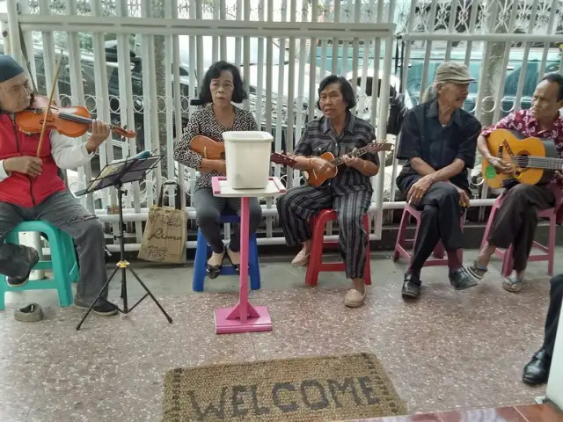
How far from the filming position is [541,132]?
10.1 feet

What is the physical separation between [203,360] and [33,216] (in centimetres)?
117

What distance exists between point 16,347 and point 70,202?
29.7 inches

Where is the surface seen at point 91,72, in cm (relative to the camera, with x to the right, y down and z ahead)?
(-112, -82, 306)

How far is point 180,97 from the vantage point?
3105mm

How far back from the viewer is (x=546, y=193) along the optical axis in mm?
3047

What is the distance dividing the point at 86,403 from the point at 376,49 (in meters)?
2.48

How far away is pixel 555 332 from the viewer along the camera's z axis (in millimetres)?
2111

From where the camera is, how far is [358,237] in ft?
9.32

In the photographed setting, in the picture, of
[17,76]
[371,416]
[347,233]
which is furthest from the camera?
[347,233]

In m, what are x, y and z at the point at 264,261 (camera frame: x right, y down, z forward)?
(-0.11, 0.33, 3.43)

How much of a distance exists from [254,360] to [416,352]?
2.47 ft

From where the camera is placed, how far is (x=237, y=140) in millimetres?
2215

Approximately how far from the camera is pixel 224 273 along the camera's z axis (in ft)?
10.1

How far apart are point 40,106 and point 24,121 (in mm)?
108

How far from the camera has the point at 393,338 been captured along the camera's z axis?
2.51 metres

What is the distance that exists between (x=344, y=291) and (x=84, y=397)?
59.6 inches

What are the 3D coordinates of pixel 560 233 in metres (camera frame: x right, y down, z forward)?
(2.05, 0.16, 3.80)

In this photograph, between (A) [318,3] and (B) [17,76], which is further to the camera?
(A) [318,3]

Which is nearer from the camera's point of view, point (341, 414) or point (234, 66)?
point (341, 414)

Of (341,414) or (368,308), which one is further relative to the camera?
(368,308)

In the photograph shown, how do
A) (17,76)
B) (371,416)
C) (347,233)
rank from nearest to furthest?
(371,416) → (17,76) → (347,233)

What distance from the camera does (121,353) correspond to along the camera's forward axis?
7.63ft
